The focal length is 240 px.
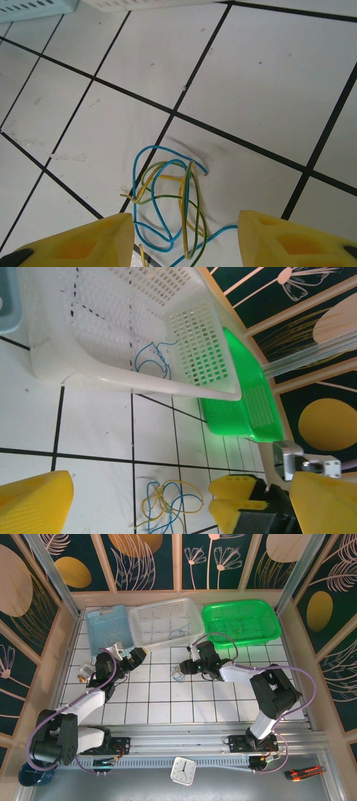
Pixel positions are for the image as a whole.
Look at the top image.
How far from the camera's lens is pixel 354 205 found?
122mm

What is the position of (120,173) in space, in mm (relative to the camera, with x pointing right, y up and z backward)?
(-46, -33, -187)

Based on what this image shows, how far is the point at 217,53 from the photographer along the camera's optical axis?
18.1 centimetres

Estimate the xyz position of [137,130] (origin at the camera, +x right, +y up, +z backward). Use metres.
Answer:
(-0.033, 0.003, -0.192)

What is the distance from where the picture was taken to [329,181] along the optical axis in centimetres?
12.9

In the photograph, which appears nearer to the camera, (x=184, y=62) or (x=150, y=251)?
(x=150, y=251)

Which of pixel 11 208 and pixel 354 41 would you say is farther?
pixel 11 208

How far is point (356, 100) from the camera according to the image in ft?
0.44

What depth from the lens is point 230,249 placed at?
0.462 ft

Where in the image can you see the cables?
(168,200)

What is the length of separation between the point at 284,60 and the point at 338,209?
9.8 cm

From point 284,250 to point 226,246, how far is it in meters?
0.09

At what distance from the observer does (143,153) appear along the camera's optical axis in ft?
0.60

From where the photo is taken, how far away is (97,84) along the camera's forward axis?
0.23 m

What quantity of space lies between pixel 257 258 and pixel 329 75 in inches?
4.92

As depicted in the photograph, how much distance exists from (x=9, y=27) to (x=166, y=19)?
0.25 m

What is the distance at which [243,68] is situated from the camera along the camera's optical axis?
6.65 inches

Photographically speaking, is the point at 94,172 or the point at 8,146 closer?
the point at 94,172
